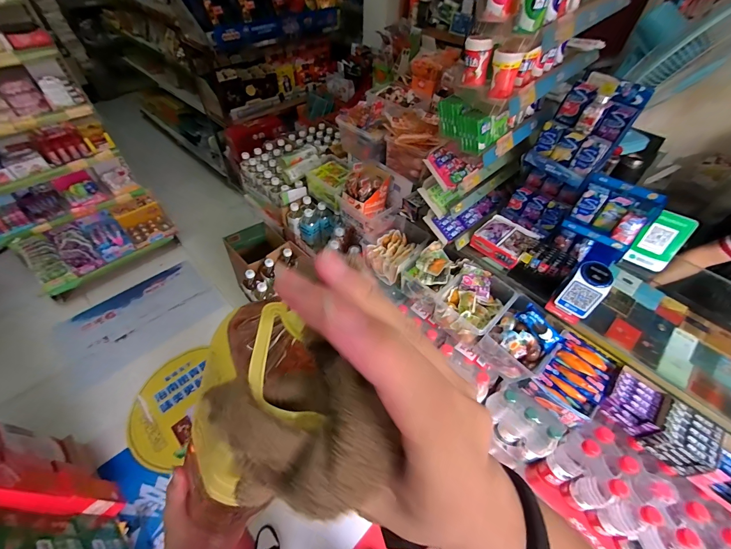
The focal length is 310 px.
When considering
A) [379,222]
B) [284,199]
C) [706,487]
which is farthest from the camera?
[284,199]

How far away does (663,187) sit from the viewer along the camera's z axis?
1.86 meters

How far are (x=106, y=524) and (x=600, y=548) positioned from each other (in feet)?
5.11

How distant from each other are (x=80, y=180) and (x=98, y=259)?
45.7 cm

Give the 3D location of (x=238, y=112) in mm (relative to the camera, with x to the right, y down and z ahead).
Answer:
(-783, -995, 1912)

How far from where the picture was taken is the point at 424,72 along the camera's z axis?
106.9 cm

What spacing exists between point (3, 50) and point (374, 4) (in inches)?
72.27

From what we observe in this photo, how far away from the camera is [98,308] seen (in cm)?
187.5

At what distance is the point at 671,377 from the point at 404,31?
4.390 ft

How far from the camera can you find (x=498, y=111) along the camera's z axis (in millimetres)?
645

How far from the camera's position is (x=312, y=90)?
2.16 m

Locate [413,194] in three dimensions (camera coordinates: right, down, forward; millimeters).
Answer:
(162, -266, 1041)

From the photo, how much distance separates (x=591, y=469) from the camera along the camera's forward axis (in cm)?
76.2

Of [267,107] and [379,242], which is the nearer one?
[379,242]

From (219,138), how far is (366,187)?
163.7 centimetres

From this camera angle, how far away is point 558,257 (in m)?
0.84

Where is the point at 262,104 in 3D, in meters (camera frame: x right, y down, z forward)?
(-0.671, -1.105, 2.016)

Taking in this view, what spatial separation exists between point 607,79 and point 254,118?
6.212 ft

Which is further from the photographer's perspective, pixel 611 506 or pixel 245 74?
pixel 245 74

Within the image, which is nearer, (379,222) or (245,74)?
(379,222)

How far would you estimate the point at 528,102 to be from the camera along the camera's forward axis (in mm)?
671

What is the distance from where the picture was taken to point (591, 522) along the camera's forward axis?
752mm

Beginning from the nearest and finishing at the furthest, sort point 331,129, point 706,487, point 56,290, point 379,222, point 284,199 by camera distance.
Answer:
1. point 706,487
2. point 379,222
3. point 284,199
4. point 331,129
5. point 56,290
